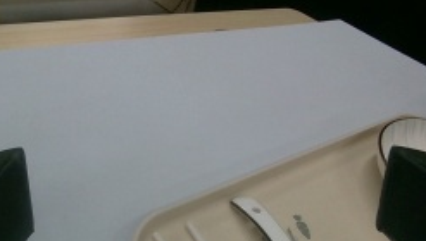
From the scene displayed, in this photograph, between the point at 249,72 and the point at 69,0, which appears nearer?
the point at 249,72

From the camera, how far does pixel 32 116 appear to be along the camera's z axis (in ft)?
0.917

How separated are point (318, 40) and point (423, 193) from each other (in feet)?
1.773

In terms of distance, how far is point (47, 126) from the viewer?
27.5cm

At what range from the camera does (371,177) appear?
1.103 ft

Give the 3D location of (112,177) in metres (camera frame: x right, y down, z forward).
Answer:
(-0.070, 0.040, 0.254)

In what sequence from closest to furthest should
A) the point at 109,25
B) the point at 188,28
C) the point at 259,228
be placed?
the point at 259,228 < the point at 109,25 < the point at 188,28

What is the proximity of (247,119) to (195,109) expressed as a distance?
0.165ft

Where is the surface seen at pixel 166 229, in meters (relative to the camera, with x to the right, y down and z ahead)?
(-0.029, 0.067, 0.226)

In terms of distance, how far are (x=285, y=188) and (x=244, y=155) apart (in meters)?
0.045

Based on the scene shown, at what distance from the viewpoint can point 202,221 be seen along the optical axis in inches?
9.49

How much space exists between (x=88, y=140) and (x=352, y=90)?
33.5cm

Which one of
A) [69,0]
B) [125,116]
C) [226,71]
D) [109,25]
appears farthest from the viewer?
[69,0]

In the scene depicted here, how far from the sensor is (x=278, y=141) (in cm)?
34.5

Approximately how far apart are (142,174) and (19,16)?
148.4cm

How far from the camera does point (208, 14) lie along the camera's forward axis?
0.622 m

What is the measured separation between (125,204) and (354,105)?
1.009 feet

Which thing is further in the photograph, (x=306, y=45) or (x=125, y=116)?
(x=306, y=45)

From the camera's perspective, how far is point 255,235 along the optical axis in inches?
9.68

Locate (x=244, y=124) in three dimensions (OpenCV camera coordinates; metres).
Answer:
(0.027, 0.004, 0.352)

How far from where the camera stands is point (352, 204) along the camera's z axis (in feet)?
0.987

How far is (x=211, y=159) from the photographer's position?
300 millimetres

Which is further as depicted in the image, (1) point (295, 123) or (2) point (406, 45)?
(2) point (406, 45)
